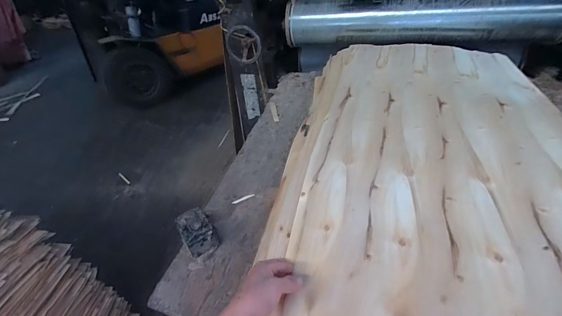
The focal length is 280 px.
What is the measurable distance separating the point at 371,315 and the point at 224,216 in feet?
1.569

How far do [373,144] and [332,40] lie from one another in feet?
2.628

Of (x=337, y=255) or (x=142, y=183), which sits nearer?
(x=337, y=255)

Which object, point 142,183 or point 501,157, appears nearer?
point 501,157

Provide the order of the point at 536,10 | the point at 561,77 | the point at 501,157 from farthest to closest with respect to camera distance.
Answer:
the point at 561,77, the point at 536,10, the point at 501,157

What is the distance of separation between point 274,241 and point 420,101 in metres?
0.580

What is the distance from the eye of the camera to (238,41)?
1180mm

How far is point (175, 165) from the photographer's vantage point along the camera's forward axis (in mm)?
2187

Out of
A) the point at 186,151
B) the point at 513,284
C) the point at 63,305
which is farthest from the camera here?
the point at 186,151

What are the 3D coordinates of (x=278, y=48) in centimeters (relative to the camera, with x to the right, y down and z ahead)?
(-1.3, -63.3, 159.4)

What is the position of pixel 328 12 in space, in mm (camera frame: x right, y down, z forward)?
(209, -643, 1218)

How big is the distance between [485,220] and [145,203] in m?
1.987

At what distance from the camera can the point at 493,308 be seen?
368 mm

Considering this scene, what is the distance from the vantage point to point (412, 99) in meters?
0.800

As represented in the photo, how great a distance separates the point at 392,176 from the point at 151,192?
1.884 m

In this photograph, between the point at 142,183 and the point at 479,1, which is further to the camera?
the point at 142,183

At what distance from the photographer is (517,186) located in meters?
0.518

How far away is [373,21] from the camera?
3.853ft

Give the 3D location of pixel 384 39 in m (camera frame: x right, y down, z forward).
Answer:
(0.448, -0.514, 1.194)

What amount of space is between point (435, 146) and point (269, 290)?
505 millimetres

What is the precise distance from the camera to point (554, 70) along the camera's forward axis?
121.9 centimetres

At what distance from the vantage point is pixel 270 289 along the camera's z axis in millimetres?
358

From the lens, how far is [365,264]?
0.429 metres
